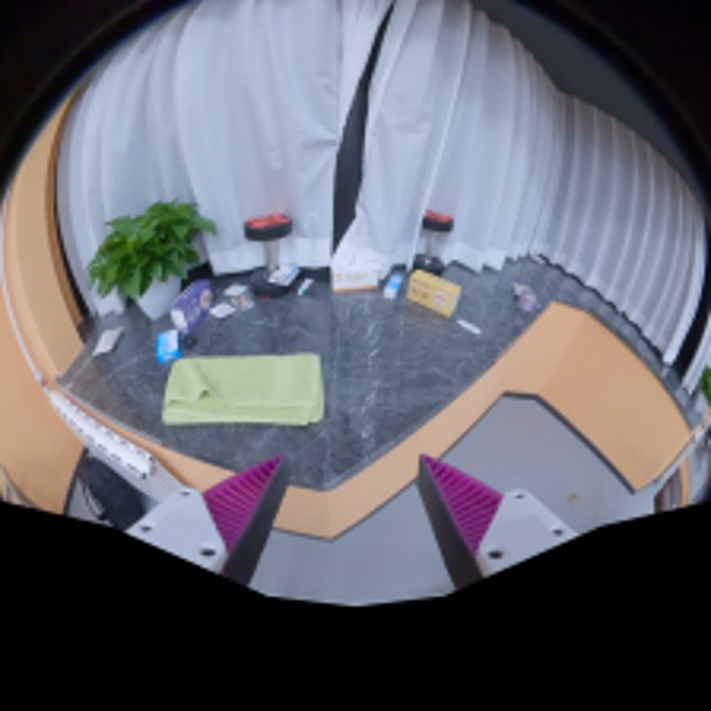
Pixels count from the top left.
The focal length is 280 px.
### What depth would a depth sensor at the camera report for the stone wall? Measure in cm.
I don't see the stone wall anywhere in the frame.

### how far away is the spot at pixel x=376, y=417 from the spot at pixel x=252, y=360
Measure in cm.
The segment joining the spot at pixel x=252, y=360 and the spot at pixel x=376, y=417 has a length of 33.7 cm.

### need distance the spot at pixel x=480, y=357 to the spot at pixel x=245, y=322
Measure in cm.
The real-world distance between the spot at pixel x=480, y=357 and the spot at pixel x=245, y=322 is approximately 72.7 cm.

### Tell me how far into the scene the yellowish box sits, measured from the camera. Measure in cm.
Seen from the camera, the yellowish box lies at a depth of 90.6 cm.

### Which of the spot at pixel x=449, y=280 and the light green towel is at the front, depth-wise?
Between the spot at pixel x=449, y=280 and the light green towel, the one closer to the camera is the light green towel.

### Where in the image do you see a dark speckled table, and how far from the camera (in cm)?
x=382, y=366, 72.0 cm

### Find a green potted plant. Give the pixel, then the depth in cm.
x=147, y=249, 57.7 cm

